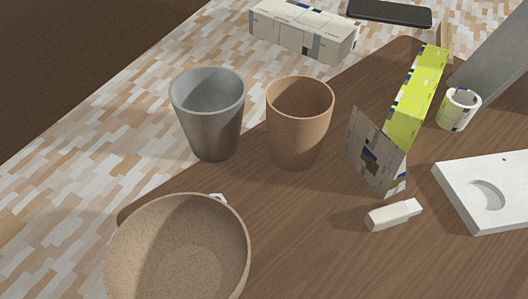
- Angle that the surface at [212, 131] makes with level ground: 82 deg
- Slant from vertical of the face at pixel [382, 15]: 89 deg
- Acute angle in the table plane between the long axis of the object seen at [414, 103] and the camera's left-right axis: 60 deg
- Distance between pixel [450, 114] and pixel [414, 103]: 2.8 inches
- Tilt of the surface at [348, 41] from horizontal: 90 deg
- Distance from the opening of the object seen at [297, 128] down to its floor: 3.2 inches
